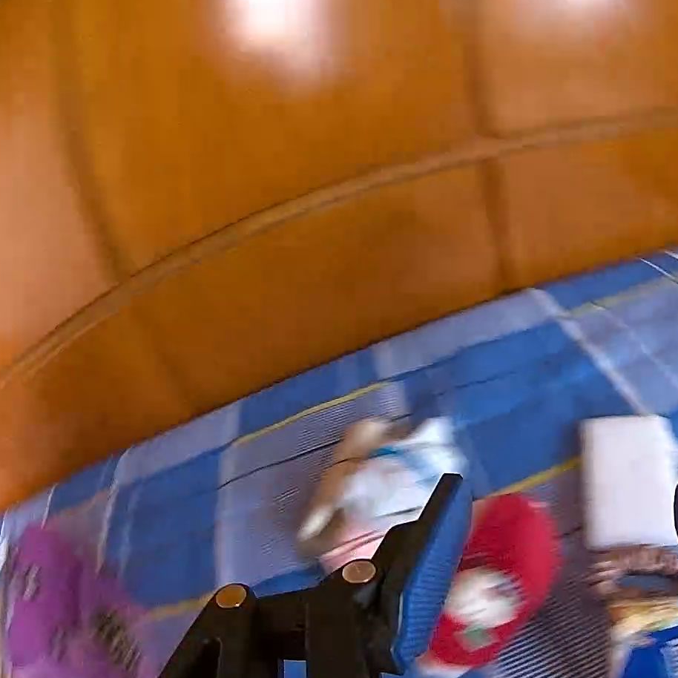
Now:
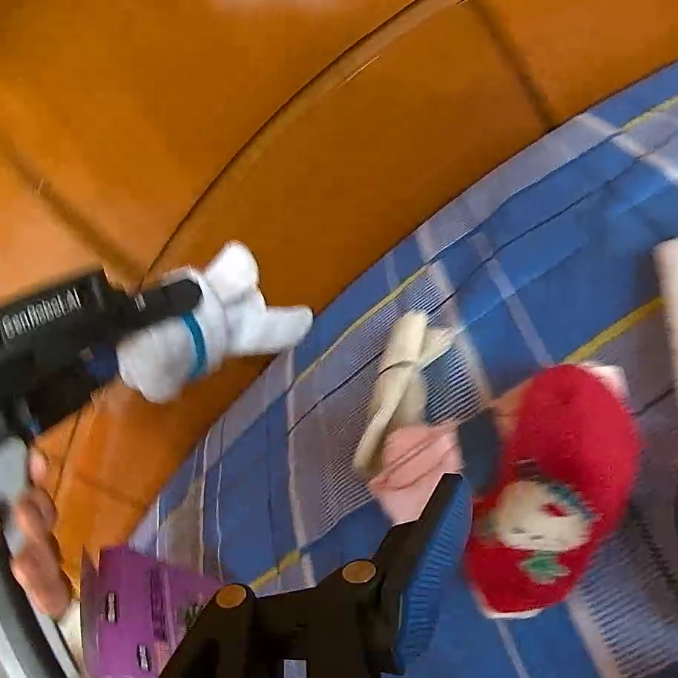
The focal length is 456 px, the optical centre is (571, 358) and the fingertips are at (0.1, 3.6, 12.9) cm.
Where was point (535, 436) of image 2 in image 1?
[485, 538]
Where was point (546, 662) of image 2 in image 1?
out of view
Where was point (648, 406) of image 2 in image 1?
[562, 535]
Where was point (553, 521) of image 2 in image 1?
[488, 603]
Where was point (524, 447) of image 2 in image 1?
[475, 545]
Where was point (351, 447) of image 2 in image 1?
[295, 517]
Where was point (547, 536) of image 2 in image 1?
[481, 614]
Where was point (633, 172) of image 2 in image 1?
[570, 354]
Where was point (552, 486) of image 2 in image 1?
[492, 577]
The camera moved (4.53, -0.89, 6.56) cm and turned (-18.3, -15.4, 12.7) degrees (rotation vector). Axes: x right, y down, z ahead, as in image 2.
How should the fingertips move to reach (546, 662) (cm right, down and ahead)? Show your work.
Match in image 1: out of view, so can't triangulate
Depth ≈ 16.1 cm
Right of the camera ≈ -1.1 cm
Down from the camera ≈ 12.9 cm
From the fingertips = (right, down, depth) − fingertips = (-1.1, 12.9, 16.1) − (0.1, 3.6, 12.9) = (-1.2, 9.3, 3.2) cm
Would the fingertips close on that exact spot? no
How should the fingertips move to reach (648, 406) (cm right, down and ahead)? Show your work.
Match in image 1: (562, 535)
Lens distortion: small
Without the rotation = (562, 535) rotated by (18.3, 15.4, -12.7) degrees = (706, 369)
Shift in x = 706 − 648 = 58 px
Pixels from centre = 706 − 571 = 135 px
Depth = (focal length × move right − pixels from centre × move ahead) ÷ shift = (456 × 4.53 − 135 × 6.56) ÷ 58 = (2065.68 − 885.6) ÷ 58 = 1180.08 ÷ 58 = 20.3 cm
Right of the camera = (x − centre x) × depth ÷ focal length = (648 − 571) × 20.3 ÷ 456 = 3.4 cm
Down from the camera = (y − centre y) × depth ÷ focal length = (406 − 358) × 20.3 ÷ 456 = 2.1 cm
From the fingertips = (right, down, depth) − fingertips = (3.4, 2.1, 20.3) − (0.1, 3.6, 12.9) = (3.3, -1.5, 7.4) cm
Would the fingertips close on that exact spot? no
